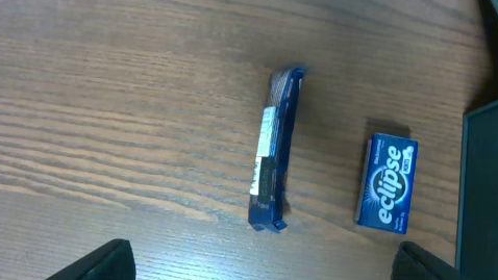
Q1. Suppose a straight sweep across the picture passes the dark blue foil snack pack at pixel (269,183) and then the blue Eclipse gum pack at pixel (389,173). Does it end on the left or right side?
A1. right

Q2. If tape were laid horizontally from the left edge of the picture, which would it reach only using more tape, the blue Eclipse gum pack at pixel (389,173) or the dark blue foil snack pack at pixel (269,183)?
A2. the blue Eclipse gum pack

